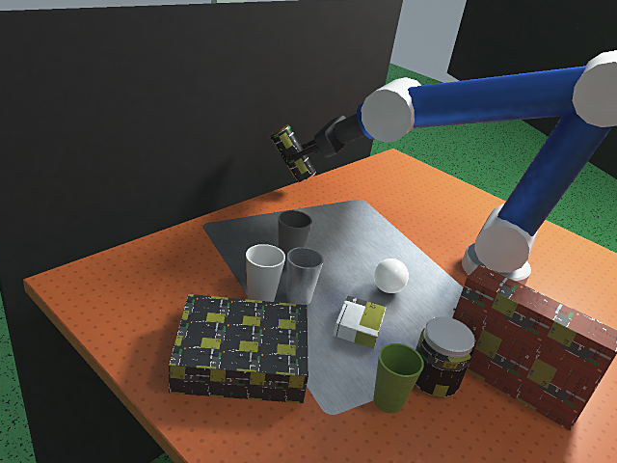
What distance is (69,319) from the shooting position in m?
0.888

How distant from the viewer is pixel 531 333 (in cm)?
81.0

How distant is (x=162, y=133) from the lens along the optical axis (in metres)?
1.133

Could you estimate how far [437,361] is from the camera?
0.812 meters

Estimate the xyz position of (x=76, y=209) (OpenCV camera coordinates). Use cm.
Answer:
(-45.0, -4.2, 106.8)

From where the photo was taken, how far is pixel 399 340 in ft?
3.123

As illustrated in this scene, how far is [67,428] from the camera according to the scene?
52.47 inches

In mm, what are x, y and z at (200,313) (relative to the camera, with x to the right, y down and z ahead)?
(-169, 127, 857)

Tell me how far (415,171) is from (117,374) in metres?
1.031

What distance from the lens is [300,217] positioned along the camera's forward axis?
1077 mm

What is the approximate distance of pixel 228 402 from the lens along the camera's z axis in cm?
79.1

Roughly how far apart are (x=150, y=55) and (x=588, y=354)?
0.896 metres

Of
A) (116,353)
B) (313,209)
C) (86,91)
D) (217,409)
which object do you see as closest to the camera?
(217,409)

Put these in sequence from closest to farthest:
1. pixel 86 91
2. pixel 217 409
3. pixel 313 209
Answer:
pixel 217 409, pixel 86 91, pixel 313 209

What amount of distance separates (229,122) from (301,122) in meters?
0.249

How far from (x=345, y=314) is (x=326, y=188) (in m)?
0.518

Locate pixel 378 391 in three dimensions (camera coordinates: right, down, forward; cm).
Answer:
(10.3, 23.5, 80.3)

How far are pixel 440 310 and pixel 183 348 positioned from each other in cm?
49.8

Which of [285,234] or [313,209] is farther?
[313,209]

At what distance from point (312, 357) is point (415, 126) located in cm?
50.5

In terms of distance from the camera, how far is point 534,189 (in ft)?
3.343

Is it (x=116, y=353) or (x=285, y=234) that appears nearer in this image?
(x=116, y=353)
